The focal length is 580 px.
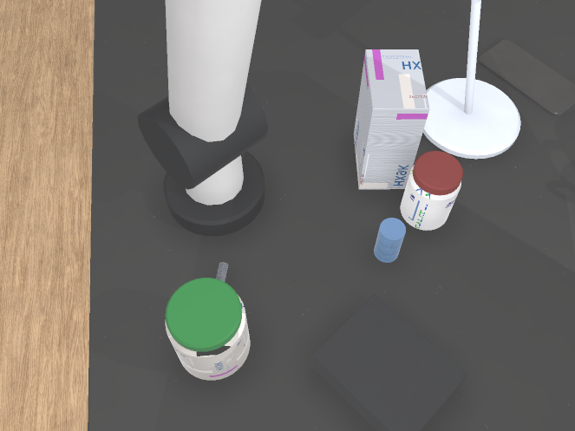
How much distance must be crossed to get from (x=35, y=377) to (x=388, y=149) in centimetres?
99.4

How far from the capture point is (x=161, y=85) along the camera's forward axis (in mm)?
903

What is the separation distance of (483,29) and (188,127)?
1.991 ft

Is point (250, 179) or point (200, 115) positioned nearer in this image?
point (200, 115)

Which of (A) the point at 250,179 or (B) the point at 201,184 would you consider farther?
(A) the point at 250,179

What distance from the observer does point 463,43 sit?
0.953 m

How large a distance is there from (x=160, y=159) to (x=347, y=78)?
361 mm

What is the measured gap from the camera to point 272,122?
0.863 metres

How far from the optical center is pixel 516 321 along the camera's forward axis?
0.696 meters

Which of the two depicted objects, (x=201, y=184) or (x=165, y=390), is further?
(x=201, y=184)

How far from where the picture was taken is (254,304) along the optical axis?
709 mm

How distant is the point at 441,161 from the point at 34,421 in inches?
40.84

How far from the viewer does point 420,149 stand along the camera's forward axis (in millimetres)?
835

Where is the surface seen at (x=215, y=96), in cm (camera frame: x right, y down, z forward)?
(-6.7, -11.1, 54.7)

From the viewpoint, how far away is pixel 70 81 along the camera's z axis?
177.7cm

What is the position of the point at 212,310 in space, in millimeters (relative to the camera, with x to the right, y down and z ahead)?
(-76, 96, 594)

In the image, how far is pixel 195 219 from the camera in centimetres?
73.4
